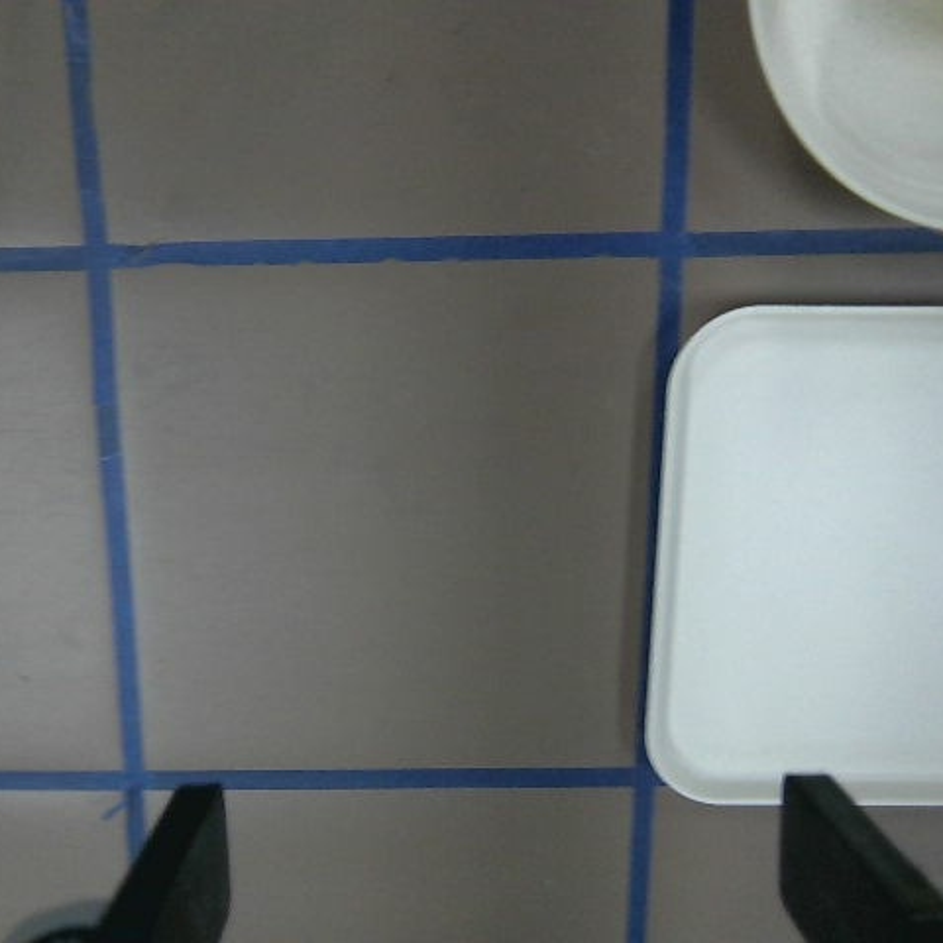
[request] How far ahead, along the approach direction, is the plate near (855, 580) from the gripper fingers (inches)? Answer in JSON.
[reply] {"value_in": 9.6}
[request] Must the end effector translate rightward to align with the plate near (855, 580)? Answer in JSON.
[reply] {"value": true}
